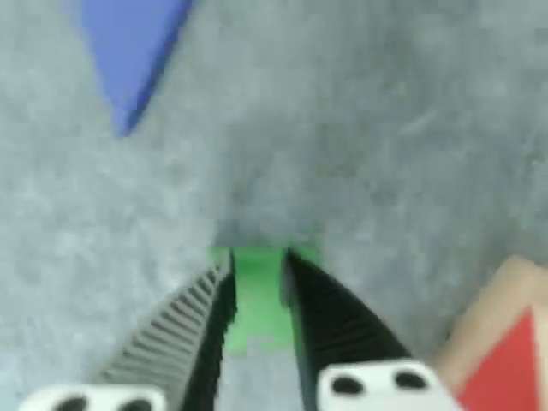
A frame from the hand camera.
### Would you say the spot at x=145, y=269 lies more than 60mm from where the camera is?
yes

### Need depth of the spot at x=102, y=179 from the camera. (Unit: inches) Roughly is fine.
5in

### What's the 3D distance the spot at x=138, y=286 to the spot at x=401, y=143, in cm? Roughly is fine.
10cm

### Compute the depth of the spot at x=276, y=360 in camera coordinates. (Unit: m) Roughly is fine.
0.14m

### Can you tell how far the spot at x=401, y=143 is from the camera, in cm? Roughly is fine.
12cm

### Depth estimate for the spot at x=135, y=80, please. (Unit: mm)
109mm

